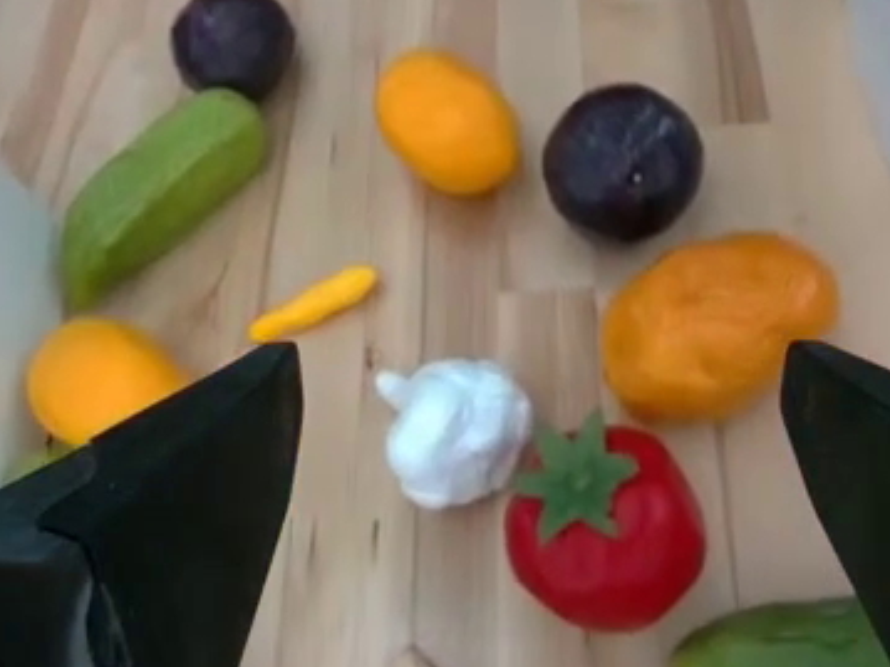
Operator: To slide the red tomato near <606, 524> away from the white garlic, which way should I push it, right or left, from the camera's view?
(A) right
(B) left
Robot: A
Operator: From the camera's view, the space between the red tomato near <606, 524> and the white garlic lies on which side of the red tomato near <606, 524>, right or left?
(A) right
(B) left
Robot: B
